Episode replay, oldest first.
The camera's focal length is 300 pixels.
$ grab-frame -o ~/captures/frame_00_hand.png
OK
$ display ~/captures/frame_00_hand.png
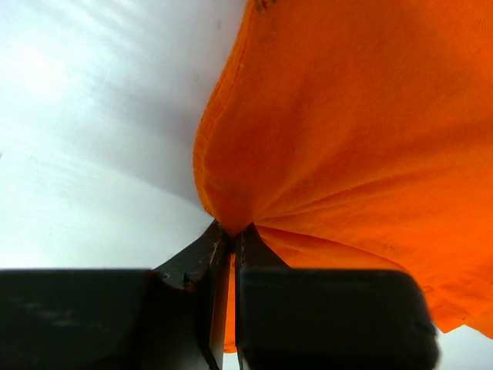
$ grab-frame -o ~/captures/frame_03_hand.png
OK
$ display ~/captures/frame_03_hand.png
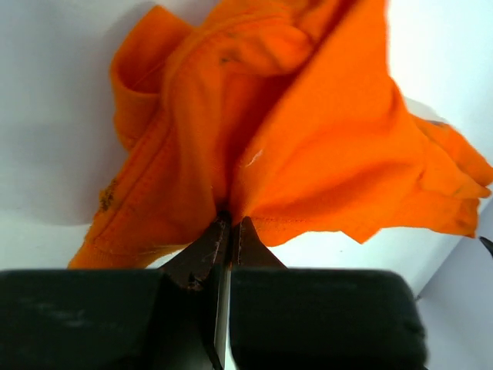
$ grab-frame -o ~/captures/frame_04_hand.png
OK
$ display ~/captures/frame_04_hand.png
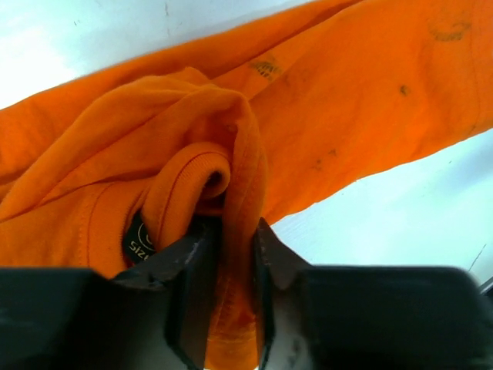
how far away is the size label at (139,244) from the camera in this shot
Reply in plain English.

Estimated at 11.9 cm.

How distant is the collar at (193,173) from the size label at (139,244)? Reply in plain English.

Close to 3.6 cm.

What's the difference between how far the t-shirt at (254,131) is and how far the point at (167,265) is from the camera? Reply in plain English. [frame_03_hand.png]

Approximately 5.1 cm.

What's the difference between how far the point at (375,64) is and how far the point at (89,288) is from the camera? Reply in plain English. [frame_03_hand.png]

Approximately 12.4 cm.

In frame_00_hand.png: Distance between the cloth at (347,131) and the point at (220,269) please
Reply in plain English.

It comes to 7.8 cm.

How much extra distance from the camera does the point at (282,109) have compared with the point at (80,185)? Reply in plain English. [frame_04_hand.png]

It's 4.9 cm deeper.

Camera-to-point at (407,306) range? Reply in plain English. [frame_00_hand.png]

I'd say 3.2 cm.

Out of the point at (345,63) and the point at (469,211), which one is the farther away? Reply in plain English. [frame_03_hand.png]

The point at (469,211).

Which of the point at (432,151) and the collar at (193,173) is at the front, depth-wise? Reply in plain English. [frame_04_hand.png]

That's the collar at (193,173).

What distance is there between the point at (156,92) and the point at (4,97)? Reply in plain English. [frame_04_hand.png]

approx 7.1 cm

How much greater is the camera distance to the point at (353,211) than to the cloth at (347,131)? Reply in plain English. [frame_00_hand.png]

Around 2.9 cm deeper.

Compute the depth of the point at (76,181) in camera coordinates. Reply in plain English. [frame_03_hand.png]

The point at (76,181) sits about 12.1 cm away.

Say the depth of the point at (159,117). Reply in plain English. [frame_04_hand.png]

That's 12.6 cm.

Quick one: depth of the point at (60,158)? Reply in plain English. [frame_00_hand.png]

That's 12.2 cm.

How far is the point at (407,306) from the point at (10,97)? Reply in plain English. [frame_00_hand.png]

I'd say 13.0 cm.

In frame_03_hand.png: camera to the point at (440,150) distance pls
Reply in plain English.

27.5 cm or so.

